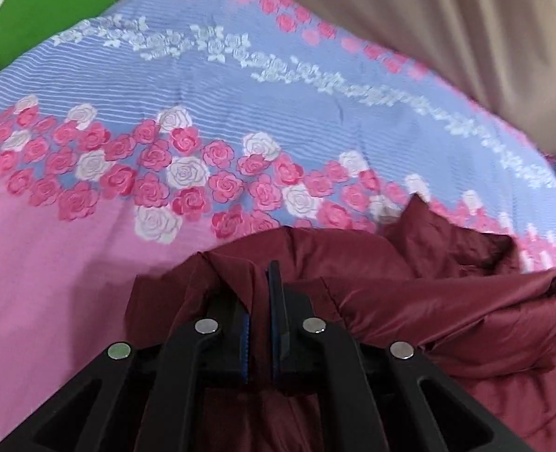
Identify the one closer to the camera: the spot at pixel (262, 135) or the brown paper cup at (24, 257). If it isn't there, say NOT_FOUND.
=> NOT_FOUND
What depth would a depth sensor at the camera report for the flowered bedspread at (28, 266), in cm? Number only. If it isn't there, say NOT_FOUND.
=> 13.7
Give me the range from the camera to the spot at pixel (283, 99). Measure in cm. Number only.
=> 29.5
